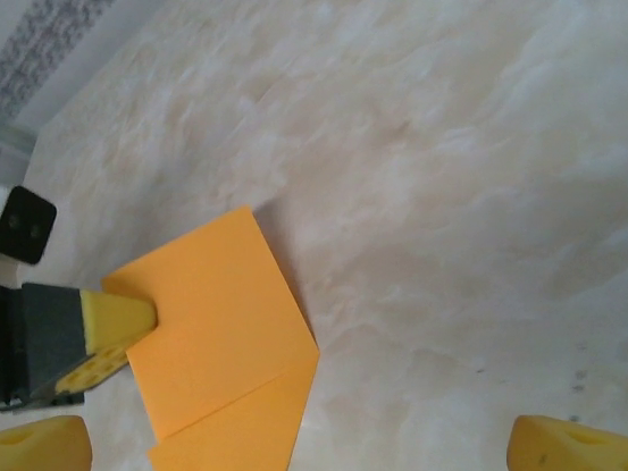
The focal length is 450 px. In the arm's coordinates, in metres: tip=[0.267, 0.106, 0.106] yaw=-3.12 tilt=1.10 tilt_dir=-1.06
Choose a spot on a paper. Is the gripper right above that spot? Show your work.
Paper: at (225, 364)
Going straight down, the gripper lands at: (480, 457)
Offset right in the picture ≈ -0.115 m
Offset up in the picture ≈ 0.048 m
Picture right, in the arm's axes = (cos(yaw), sin(yaw)) = (cos(-3.12), sin(-3.12)) = (-1.000, -0.022)
Picture up, in the arm's axes = (-sin(yaw), cos(yaw)) = (0.022, -1.000)
Move = offset right × picture right + offset up × picture up = -0.115 × (-1.000, -0.022) + 0.048 × (0.022, -1.000) = (0.116, -0.045) m
Goal = tip + move = (0.267, 0.106) + (0.116, -0.045) = (0.383, 0.061) m
Distance to move = √(0.116² + (-0.045)²) = 0.124 m
Lined up (within 0.02 m)? 0.124 ≥ 0.02, so no
